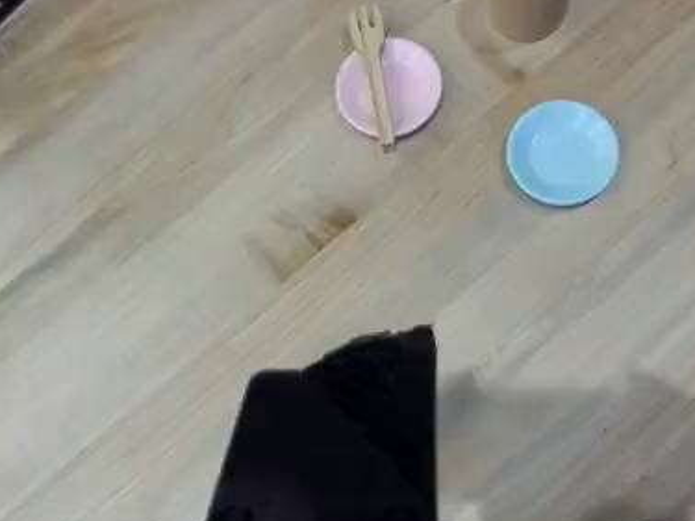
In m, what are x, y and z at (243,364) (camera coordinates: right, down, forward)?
(-0.071, 0.073, 0.485)

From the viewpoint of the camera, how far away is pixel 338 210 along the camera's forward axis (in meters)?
0.499

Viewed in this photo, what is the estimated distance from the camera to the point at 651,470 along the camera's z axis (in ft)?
1.352

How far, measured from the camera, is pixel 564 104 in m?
0.473

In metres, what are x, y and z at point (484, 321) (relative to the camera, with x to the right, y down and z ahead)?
(0.095, 0.042, 0.458)

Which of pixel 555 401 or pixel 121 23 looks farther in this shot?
pixel 121 23

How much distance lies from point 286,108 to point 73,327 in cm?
22.3

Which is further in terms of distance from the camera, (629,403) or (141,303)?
(141,303)

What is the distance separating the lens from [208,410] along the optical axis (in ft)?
1.580

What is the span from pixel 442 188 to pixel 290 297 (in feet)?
0.441

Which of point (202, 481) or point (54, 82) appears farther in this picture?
point (54, 82)

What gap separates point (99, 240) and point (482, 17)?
1.090 feet

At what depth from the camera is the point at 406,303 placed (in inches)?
18.58

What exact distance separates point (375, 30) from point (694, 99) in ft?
0.784

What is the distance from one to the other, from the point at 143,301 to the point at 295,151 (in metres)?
0.155

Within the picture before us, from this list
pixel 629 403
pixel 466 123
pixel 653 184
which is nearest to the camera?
pixel 629 403

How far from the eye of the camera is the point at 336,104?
52.0 centimetres

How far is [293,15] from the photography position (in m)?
0.545

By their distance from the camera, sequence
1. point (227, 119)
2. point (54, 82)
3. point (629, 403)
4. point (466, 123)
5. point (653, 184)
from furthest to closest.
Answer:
point (54, 82) → point (227, 119) → point (466, 123) → point (653, 184) → point (629, 403)

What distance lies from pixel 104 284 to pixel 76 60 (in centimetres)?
18.5

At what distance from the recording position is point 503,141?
487mm

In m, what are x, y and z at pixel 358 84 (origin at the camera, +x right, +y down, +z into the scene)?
(0.010, -0.131, 0.515)

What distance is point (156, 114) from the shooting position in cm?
54.7
